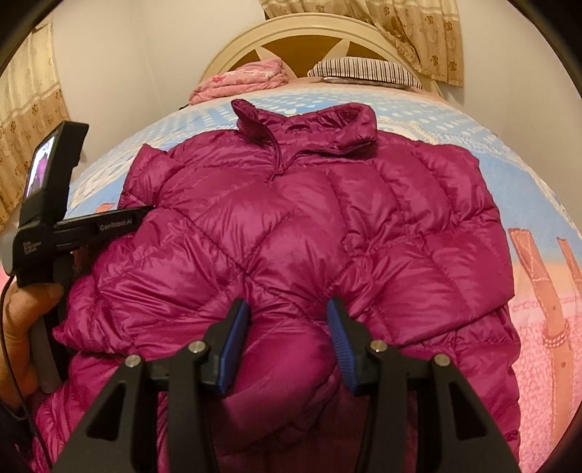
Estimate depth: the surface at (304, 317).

That's 11.4 cm.

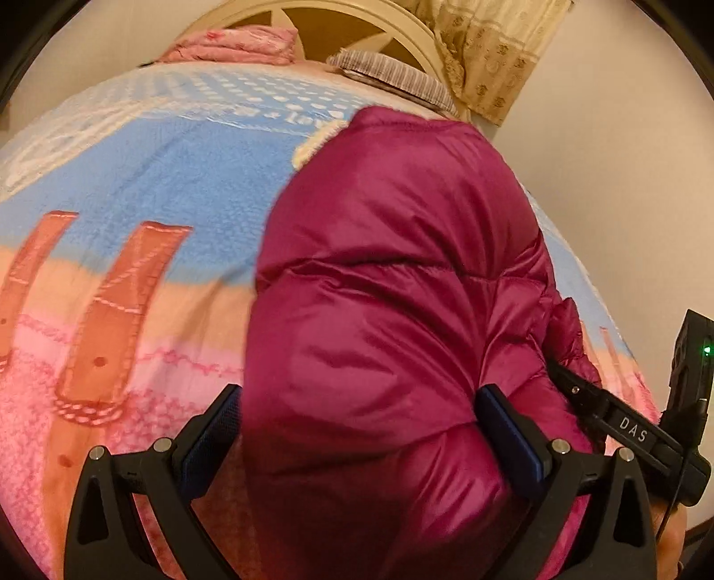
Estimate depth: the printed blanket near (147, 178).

That's 18.3 cm.

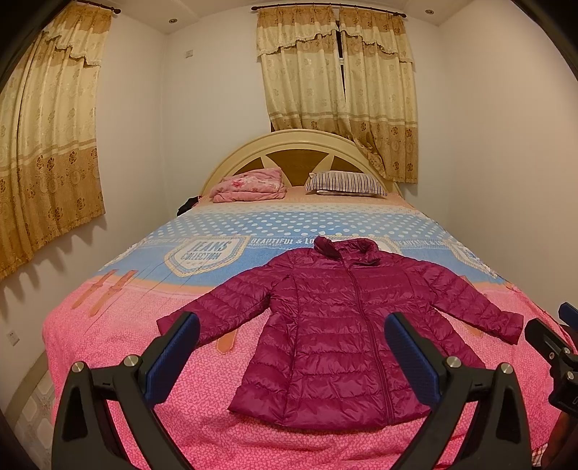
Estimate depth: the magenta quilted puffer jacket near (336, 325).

That's 42.9 cm.

